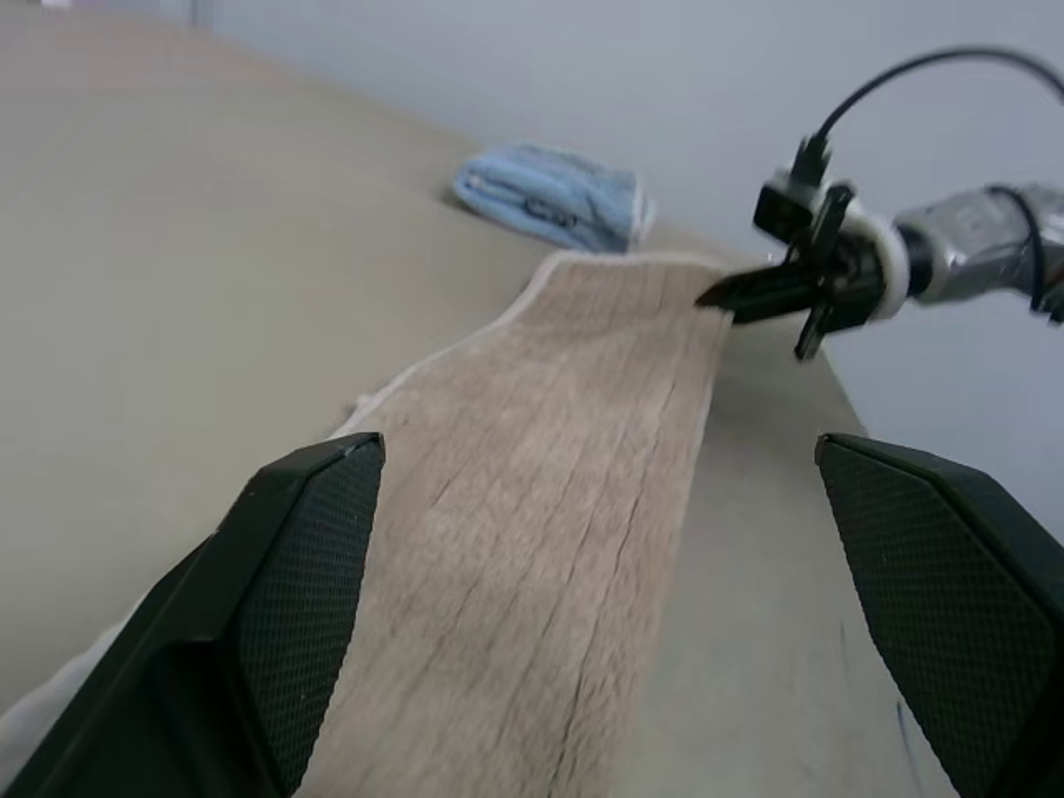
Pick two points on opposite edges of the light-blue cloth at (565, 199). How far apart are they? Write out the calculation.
Real size: about 14.3 cm
Edge pixels: (462, 167), (649, 225)
Size in the image = sqrt((649 - 462)^2 + (225 - 167)^2) = 196 px
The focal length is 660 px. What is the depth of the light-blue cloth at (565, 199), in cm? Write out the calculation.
Distance = focal length * real size / size in the image = 660 * 14.3 / 196 = 48.2 cm
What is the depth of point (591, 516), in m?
0.222
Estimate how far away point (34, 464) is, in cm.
17.1
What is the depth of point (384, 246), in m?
0.369
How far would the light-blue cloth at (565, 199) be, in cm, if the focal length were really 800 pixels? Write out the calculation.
Distance = focal length * real size / size in the image = 800 * 14.3 / 196 = 58.4 cm
